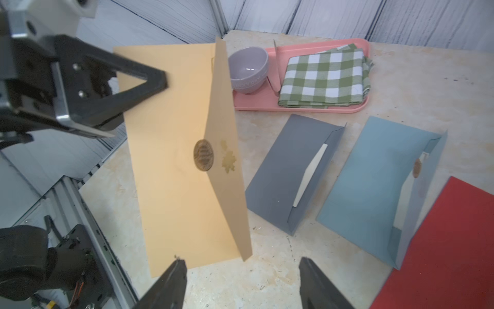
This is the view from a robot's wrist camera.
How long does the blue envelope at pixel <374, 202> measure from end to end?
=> About 21.2 cm.
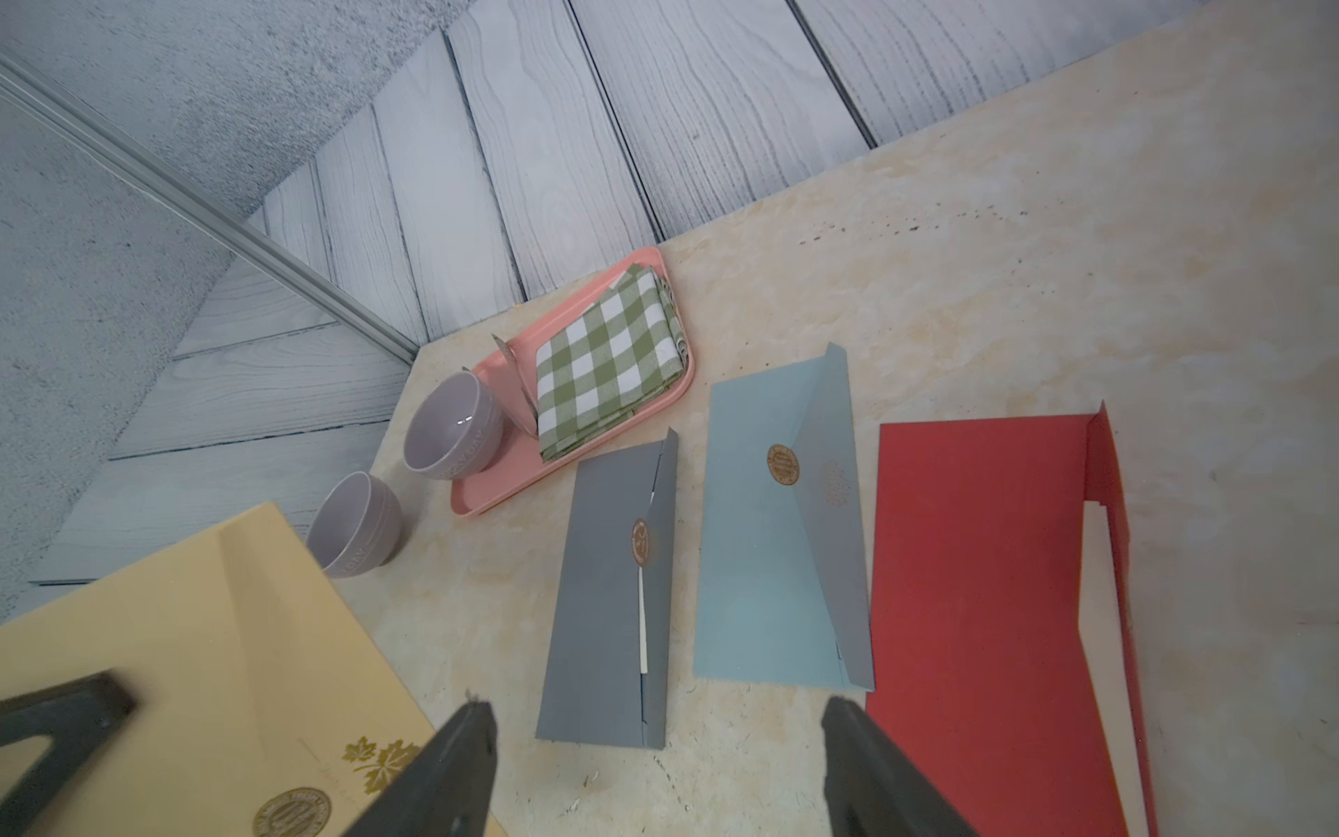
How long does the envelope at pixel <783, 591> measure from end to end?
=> About 21.2 cm.
